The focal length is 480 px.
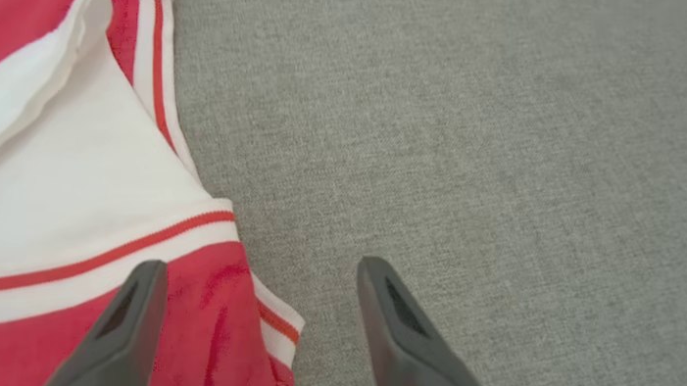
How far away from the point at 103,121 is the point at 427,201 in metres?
0.12

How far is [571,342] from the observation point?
154 mm

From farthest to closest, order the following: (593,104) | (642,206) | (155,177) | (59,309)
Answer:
(593,104) > (642,206) > (155,177) > (59,309)

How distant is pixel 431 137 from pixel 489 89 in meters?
0.04

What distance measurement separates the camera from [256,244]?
15.2 cm

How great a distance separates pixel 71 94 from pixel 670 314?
0.22 m

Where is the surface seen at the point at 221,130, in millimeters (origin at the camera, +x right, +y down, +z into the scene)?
(-44, -23, 171)

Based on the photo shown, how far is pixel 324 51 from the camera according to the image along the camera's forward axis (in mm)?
199

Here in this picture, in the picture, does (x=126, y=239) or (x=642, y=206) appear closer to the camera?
(x=126, y=239)

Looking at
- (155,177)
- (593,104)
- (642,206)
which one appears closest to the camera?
(155,177)

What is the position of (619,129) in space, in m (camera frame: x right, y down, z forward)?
(0.105, -0.023, 0.202)

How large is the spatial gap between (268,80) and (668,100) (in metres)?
0.16

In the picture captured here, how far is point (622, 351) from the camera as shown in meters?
0.15

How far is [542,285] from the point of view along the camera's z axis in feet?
0.53

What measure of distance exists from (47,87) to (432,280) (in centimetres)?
14.7

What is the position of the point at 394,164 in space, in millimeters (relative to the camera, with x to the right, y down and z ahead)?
(18, -10, 176)

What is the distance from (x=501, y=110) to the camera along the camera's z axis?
19.7 centimetres

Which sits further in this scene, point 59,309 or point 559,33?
point 559,33

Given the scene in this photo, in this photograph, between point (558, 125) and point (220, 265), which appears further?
point (558, 125)

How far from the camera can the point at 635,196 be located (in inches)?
7.35

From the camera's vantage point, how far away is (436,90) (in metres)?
0.20

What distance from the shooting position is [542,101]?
20.3 centimetres

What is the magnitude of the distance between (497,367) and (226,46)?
152 mm
